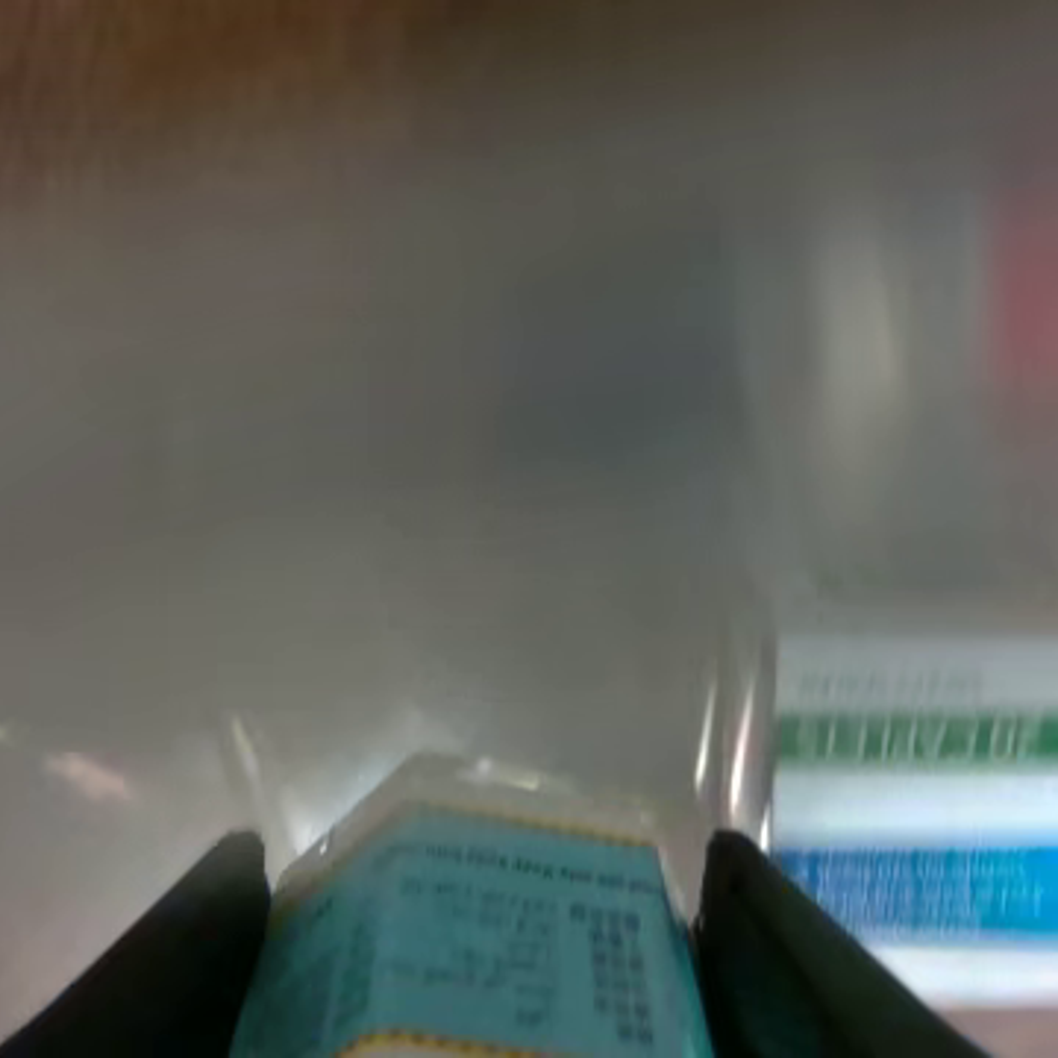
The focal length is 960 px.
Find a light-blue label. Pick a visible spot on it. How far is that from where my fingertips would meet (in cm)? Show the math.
Where the fingertips would meet: at (493, 869), depth ≈ 9.5 cm
Light-blue label: at (483, 930), depth ≈ 7.1 cm
Ahead = object depth − fingertip depth = 7.1 − 9.5 = -2.4 cm
Right of the fingertips ≈ -0.1 cm
Down from the fingertips ≈ -0.4 cm
Straight-line distance = √(ahead² + right² + down²) = √((-2.4)² + (-0.1)² + (-0.4)²) = 2.4 cm
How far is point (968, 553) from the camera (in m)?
0.117
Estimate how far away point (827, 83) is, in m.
0.096
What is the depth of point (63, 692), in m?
0.135
